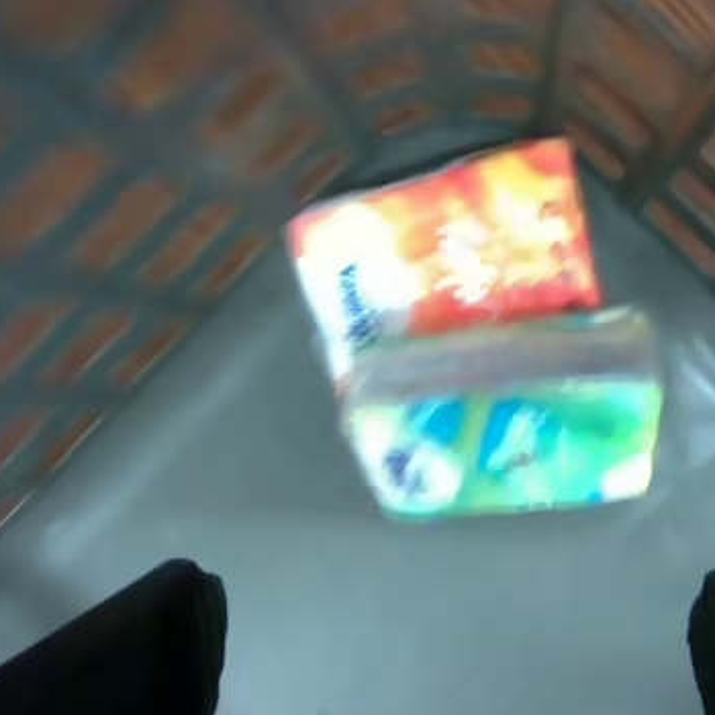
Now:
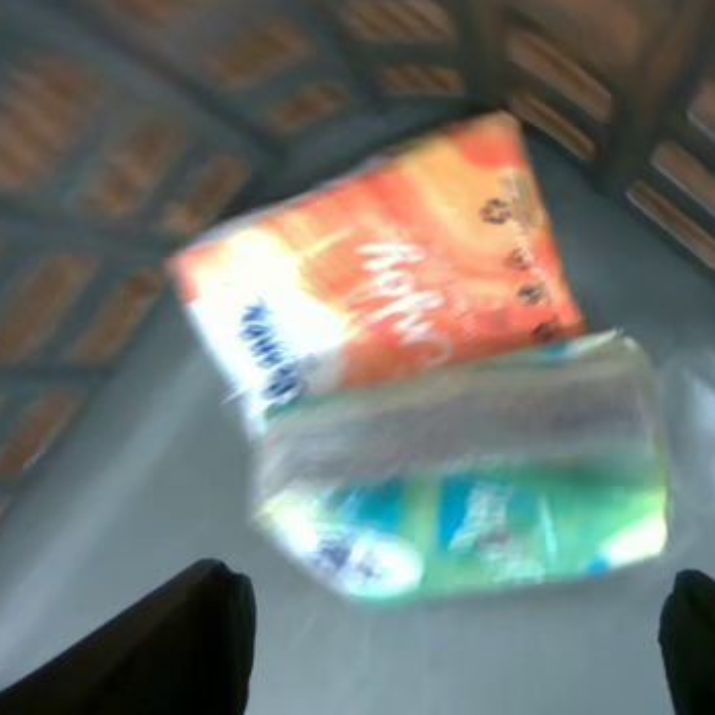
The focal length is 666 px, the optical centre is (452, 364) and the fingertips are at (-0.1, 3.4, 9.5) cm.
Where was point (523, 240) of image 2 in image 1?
[565, 234]
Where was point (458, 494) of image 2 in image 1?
[503, 417]
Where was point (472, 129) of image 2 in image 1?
[538, 147]
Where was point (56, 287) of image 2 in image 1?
[206, 230]
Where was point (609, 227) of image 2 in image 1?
[626, 235]
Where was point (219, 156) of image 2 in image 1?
[336, 147]
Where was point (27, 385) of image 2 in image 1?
[158, 310]
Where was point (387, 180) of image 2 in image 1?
[467, 178]
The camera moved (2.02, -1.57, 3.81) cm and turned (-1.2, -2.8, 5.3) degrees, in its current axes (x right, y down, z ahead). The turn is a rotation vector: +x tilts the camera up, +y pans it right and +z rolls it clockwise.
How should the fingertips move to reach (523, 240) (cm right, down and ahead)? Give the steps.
In image 1: (565, 234)
Lens distortion: small
Corrected for the turn = (565, 234) rotated by (1.2, 2.8, -5.3) degrees = (586, 207)
Parallax in x = 586 - 523 = 63 px
Pixels from centre = 586 - 452 = 134 px
Depth = (focal length * move right - pixels from centre * move ahead) / parallax = (666 * 2.02 - 134 * 3.81) / 63 = (1345.32 - 510.54) / 63 = 834.78 / 63 = 13.3 cm
Right of the camera = (x - centre x) * depth / focal length = (523 - 452) * 13.3 / 666 = 1.4 cm
Down from the camera = (y - centre y) * depth / focal length = (240 - 364) * 13.3 / 666 = -2.5 cm
From the fingertips = (right, down, depth) - fingertips = (1.4, -2.5, 13.3) - (-0.1, 3.4, 9.5) = (1.5, -5.9, 3.8) cm
Is that point where the fingertips would close? no
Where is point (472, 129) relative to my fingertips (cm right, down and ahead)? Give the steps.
In image 1: (538, 147)
Lens distortion: small
Corrected for the turn = (538, 147) rotated by (1.2, 2.8, -5.3) degrees = (551, 121)
Parallax in x = 551 - 472 = 79 px
Pixels from centre = 551 - 452 = 99 px
Depth = (focal length * move right - pixels from centre * move ahead) / parallax = (666 * 2.02 - 99 * 3.81) / 79 = (1345.32 - 377.19) / 79 = 968.13 / 79 = 12.3 cm
Right of the camera = (x - centre x) * depth / focal length = (472 - 452) * 12.3 / 666 = 0.4 cm
Down from the camera = (y - centre y) * depth / focal length = (129 - 364) * 12.3 / 666 = -4.3 cm
From the fingertips = (right, down, depth) - fingertips = (0.4, -4.3, 12.3) - (-0.1, 3.4, 9.5) = (0.5, -7.7, 2.8) cm
Is that point where the fingertips would close? no
